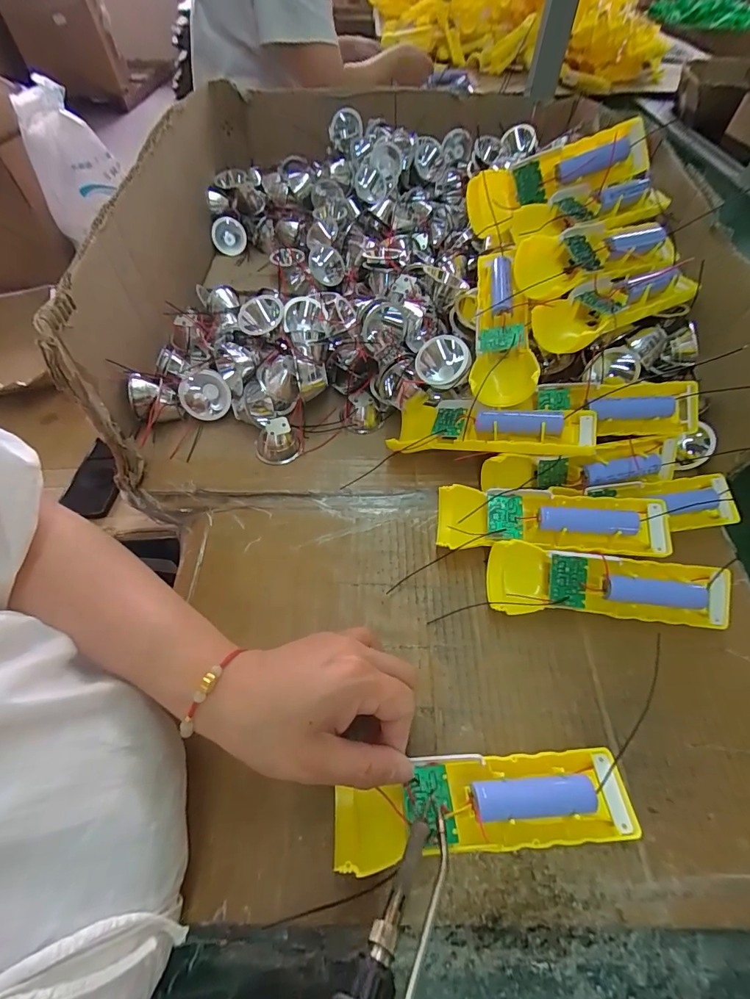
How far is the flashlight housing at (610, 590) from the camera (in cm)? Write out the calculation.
Edges: (486, 575), (730, 593)
True span: about 17.1 cm
Span in the image = sqrt((730 - 486)^2 + (593 - 575)^2) = 245 px
Focal length: about 410 px
Depth = focal length * true span / span in the image = 410 * 17.1 / 245 = 28.6 cm
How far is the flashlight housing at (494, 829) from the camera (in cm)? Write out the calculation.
Edges: (334, 825), (626, 787)
True span: about 15.8 cm
Span in the image = sqrt((626 - 334)^2 + (825 - 787)^2) = 294 px
Depth = focal length * true span / span in the image = 410 * 15.8 / 294 = 22.0 cm
